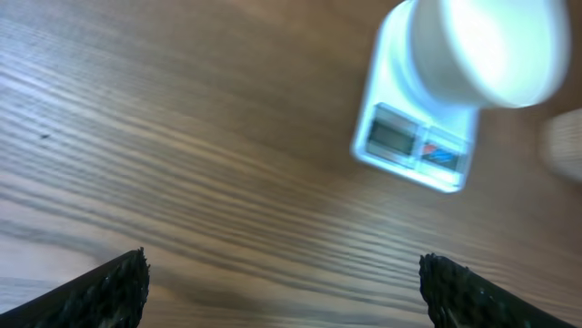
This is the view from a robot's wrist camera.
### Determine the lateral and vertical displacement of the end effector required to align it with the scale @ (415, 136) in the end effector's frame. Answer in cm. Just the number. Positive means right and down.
(+13.6, +4.3)

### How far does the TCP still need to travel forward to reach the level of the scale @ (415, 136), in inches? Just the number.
9.3

